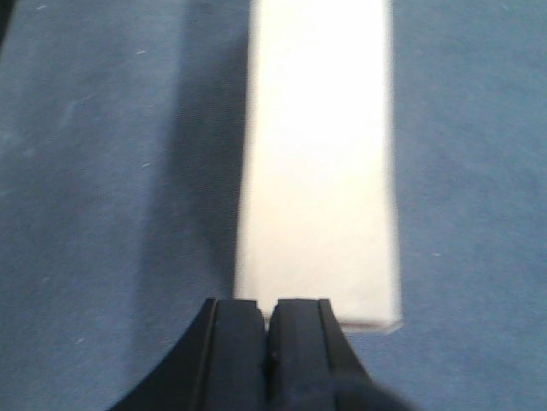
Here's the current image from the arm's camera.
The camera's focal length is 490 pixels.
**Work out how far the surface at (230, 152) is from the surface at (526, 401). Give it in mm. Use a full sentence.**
Taking depth into account, the surface at (230, 152) and the surface at (526, 401) are 259 mm apart.

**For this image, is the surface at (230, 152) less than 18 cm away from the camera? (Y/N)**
N

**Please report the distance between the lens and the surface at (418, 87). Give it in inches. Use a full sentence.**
The estimated depth of the surface at (418, 87) from the camera is 14.9 in.

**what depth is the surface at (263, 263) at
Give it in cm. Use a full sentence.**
The distance between the lens and the surface at (263, 263) is 19.2 cm.

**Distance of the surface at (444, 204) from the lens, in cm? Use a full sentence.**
The depth of the surface at (444, 204) is 35.5 cm.

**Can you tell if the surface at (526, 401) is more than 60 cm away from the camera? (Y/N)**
N

